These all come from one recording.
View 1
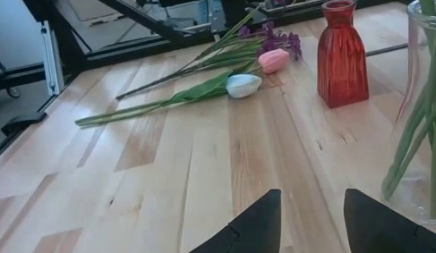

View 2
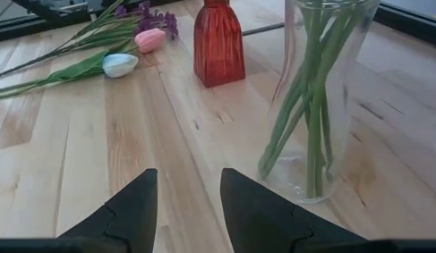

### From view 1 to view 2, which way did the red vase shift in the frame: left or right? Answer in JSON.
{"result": "left"}

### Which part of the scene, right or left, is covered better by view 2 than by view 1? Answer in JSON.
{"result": "right"}

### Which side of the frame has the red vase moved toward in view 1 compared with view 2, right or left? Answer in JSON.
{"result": "right"}

